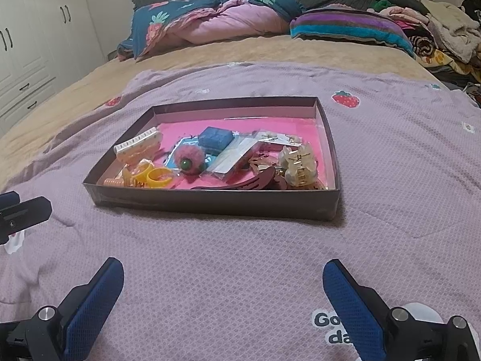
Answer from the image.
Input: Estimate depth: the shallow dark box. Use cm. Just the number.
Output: 22.2
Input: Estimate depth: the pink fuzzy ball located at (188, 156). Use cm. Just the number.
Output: 29.8
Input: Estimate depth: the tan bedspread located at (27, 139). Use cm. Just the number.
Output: 67.5
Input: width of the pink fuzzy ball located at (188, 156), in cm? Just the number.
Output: 4.0
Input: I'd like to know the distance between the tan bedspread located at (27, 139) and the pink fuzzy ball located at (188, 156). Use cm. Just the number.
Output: 78.1
